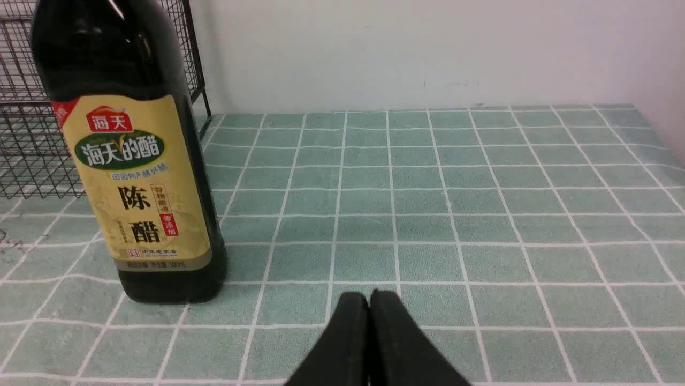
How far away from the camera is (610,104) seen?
57.9 cm

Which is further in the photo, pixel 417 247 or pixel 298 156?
pixel 298 156

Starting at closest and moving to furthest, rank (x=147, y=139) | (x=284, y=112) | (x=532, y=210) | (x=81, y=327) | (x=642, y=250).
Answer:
(x=147, y=139)
(x=81, y=327)
(x=642, y=250)
(x=532, y=210)
(x=284, y=112)

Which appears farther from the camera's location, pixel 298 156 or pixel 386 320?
pixel 298 156

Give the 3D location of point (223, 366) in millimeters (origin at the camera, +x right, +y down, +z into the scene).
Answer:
(-78, 99, 293)

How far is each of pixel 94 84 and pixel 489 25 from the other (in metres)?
0.422

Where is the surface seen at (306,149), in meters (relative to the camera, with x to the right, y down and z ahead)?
(-0.048, -0.055, 0.512)

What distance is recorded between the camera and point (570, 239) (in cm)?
37.9

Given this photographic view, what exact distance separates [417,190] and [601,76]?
11.28 inches

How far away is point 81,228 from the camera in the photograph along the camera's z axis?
410mm

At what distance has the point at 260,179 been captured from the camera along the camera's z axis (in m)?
0.465

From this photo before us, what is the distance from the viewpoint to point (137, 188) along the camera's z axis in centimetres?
26.6

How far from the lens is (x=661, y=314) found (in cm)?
31.4

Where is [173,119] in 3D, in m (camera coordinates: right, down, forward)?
(-0.092, -0.042, 0.251)

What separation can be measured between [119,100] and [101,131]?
2.0 cm

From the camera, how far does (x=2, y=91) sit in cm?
56.9

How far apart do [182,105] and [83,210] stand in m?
0.236

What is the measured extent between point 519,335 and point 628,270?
109mm

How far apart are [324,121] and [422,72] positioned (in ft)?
0.415

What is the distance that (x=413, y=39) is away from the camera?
535 millimetres

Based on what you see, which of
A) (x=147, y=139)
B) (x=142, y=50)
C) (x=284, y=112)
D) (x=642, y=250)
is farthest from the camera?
(x=284, y=112)

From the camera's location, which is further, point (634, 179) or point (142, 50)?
point (634, 179)

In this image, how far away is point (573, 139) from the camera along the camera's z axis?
1.681ft
